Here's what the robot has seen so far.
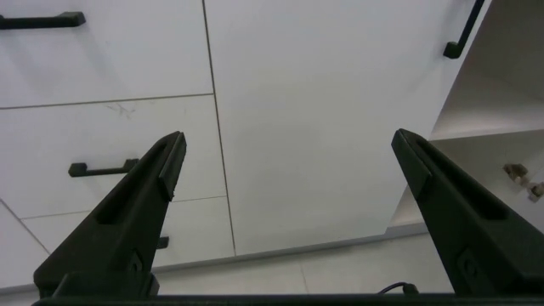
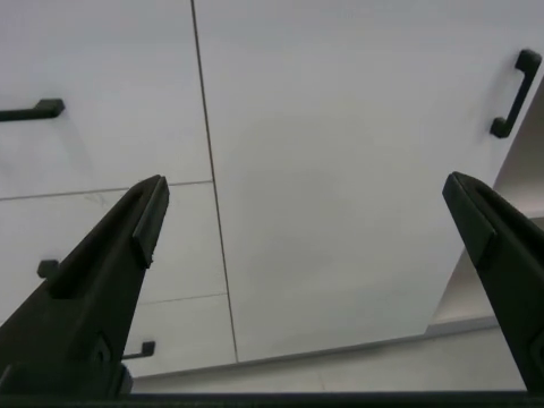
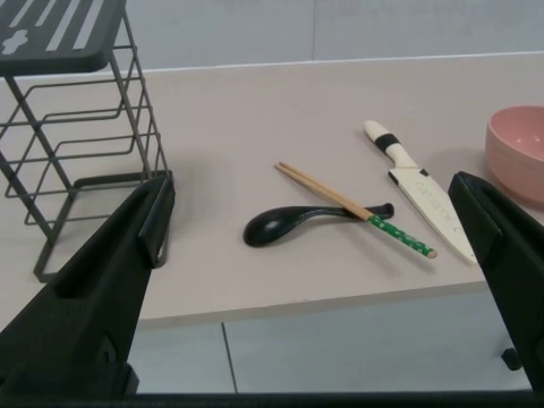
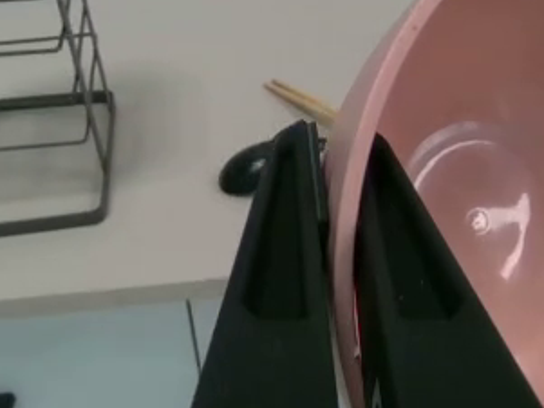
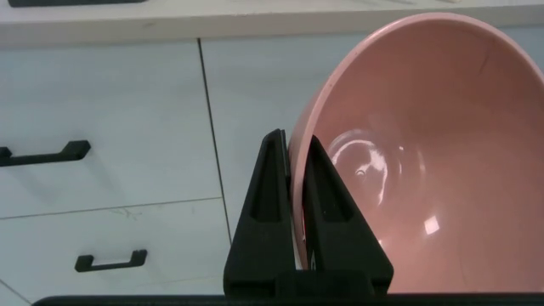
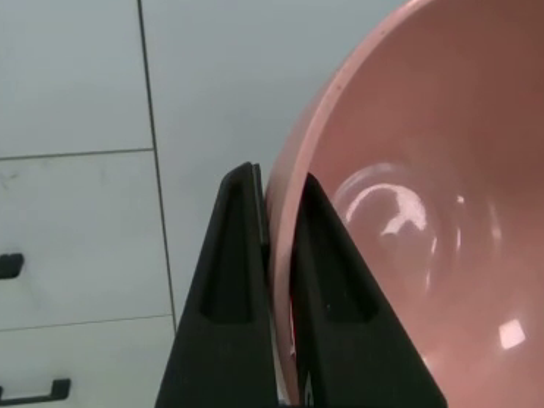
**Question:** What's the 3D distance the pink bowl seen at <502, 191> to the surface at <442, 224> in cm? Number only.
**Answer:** 2.3

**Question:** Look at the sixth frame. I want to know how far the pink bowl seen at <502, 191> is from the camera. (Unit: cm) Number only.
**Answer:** 17.5

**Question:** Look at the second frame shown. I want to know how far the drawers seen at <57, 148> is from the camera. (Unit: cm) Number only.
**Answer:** 40.5

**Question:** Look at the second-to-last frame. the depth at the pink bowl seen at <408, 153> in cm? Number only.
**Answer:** 17.1

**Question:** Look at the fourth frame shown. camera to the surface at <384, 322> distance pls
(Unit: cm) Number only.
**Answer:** 7.4

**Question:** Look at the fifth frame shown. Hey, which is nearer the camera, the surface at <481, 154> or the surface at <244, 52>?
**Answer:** surface at <481, 154>

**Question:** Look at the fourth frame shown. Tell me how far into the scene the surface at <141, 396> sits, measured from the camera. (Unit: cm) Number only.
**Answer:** 45.6

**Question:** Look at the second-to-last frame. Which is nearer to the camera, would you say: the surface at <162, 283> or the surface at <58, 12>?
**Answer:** surface at <58, 12>

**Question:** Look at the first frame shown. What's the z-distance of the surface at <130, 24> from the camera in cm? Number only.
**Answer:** 33.6

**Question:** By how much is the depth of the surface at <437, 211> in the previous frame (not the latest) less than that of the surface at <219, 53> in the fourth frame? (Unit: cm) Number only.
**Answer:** 39.8

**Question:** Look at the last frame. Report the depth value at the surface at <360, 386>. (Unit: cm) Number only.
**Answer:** 6.6

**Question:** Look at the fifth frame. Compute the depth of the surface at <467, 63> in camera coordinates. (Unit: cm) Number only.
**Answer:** 12.5

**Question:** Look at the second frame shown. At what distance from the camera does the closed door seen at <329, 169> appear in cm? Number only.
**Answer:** 46.5

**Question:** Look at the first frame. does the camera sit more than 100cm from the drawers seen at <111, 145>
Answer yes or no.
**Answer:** no

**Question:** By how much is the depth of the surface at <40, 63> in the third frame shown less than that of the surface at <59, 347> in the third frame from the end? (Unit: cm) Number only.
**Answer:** 16.0

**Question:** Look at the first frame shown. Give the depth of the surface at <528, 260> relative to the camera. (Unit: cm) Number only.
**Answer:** 6.8

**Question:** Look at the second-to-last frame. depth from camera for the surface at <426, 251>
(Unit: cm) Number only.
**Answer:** 16.2

